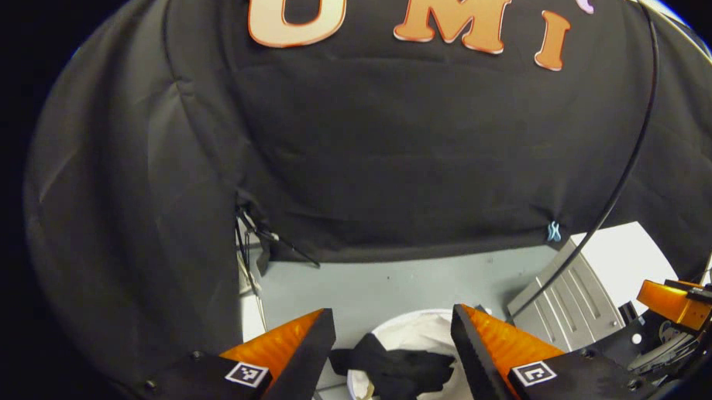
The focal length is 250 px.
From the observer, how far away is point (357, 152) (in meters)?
0.785

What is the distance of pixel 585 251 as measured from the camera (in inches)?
19.45

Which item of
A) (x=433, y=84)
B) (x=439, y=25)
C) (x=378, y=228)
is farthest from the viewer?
(x=378, y=228)

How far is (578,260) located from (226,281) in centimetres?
117.6

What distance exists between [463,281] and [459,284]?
0.034 m

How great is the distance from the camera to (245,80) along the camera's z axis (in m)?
0.586

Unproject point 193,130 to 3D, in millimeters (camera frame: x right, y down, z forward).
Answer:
(-490, -230, 590)

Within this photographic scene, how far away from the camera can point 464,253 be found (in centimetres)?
114.5

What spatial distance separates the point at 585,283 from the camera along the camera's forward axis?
17.93 inches

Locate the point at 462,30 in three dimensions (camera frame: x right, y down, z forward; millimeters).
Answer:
(264, -533, 477)

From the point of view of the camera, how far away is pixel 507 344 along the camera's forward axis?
84mm

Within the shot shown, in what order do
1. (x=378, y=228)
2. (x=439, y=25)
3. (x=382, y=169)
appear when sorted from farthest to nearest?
(x=378, y=228)
(x=382, y=169)
(x=439, y=25)

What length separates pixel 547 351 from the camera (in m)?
0.067

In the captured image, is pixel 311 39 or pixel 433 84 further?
pixel 433 84

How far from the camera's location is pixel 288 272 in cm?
105.2

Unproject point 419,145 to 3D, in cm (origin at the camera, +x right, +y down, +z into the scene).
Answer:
(20.3, -20.5, 77.0)

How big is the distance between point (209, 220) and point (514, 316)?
1.231m

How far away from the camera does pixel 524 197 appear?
91.9cm

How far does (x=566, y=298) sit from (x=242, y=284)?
1.209 metres

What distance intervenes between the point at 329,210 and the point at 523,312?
94.7 centimetres

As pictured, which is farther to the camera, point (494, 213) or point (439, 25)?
point (494, 213)

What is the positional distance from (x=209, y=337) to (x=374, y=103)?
0.984m

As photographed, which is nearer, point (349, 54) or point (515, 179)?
point (349, 54)
